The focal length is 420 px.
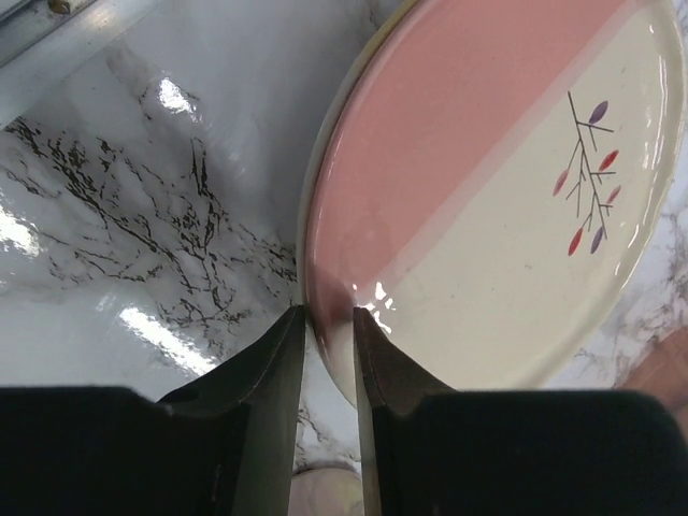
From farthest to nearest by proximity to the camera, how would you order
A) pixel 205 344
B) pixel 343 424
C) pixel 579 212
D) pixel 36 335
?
pixel 343 424, pixel 579 212, pixel 205 344, pixel 36 335

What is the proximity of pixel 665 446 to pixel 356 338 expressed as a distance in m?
0.085

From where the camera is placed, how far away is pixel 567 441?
0.101ft

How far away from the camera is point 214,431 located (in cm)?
4.9

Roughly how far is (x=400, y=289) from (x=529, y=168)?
0.084 meters

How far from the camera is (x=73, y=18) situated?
12.7 centimetres

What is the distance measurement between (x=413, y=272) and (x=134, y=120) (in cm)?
12.0

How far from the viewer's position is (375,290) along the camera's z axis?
0.173m

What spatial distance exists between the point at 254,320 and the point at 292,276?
2.7cm

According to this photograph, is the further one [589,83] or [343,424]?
[343,424]

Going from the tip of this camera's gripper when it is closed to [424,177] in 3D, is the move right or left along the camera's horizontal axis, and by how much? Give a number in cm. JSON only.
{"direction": "right", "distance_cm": 3.7}

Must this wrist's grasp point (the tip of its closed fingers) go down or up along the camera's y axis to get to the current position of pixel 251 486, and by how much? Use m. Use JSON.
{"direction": "down", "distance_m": 0.017}

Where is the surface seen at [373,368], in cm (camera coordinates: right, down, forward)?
(0.6, 2.2, 9.0)

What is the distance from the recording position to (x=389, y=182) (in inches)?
6.18

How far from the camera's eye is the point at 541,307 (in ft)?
0.781

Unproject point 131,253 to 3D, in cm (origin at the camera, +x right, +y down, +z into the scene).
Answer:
(-8.1, -0.4, 15.7)

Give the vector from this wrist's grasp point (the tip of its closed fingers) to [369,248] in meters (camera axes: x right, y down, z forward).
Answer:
(0.015, -0.024, 0.014)

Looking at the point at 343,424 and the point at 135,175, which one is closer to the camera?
the point at 135,175

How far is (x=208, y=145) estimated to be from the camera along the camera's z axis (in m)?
0.155

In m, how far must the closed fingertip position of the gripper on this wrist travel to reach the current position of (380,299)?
0.034

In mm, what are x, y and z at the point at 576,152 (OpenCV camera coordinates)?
(113, -55, 206)

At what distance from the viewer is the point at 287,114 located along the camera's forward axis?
0.163m

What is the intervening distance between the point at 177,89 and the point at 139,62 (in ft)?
0.045

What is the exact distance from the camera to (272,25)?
5.87 inches

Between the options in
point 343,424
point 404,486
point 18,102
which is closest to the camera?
point 404,486

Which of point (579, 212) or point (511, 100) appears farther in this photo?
point (579, 212)

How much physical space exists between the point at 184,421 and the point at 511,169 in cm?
18.3
